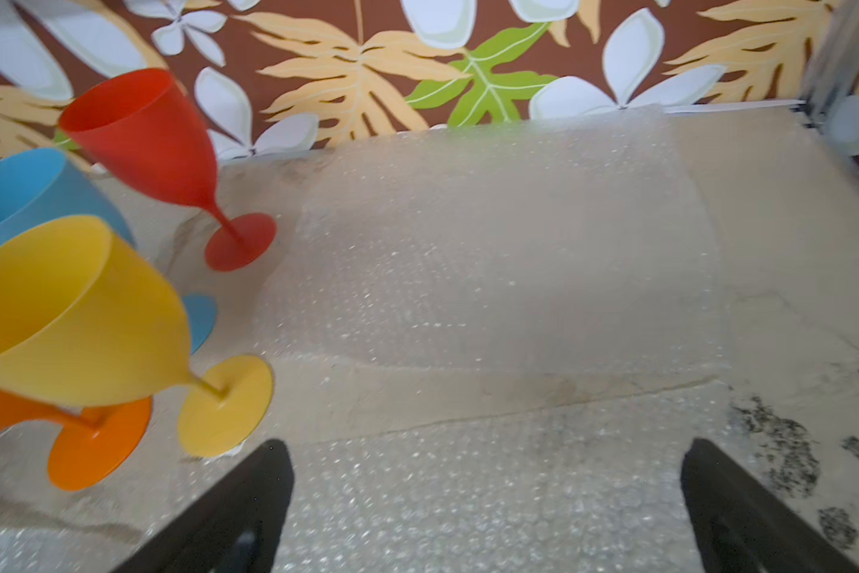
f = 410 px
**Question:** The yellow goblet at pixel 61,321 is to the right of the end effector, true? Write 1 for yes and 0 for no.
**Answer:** 0

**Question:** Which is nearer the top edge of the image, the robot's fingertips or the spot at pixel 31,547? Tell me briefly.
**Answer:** The robot's fingertips are nearer the top of the image than the spot at pixel 31,547.

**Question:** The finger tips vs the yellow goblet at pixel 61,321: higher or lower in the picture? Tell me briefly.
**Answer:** The finger tips are lower in the picture.

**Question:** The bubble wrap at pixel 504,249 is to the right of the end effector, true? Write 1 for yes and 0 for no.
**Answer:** 1

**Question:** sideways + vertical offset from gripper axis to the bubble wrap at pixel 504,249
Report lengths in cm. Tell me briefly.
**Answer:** It's 1.7 centimeters right and 9.8 centimeters down.

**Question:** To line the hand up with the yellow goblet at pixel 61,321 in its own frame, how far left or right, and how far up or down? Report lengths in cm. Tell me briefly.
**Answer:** Move 19.4 centimeters left and 2.9 centimeters down.

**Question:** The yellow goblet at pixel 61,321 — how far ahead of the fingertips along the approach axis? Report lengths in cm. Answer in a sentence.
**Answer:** The along-axis distance from the fingertips to the yellow goblet at pixel 61,321 works out to 8.4 centimeters.

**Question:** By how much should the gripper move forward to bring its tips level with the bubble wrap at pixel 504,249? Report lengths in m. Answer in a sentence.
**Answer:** Moving straight along its axis, the tool tip reaches the level of the bubble wrap at pixel 504,249 after 0.276 meters.

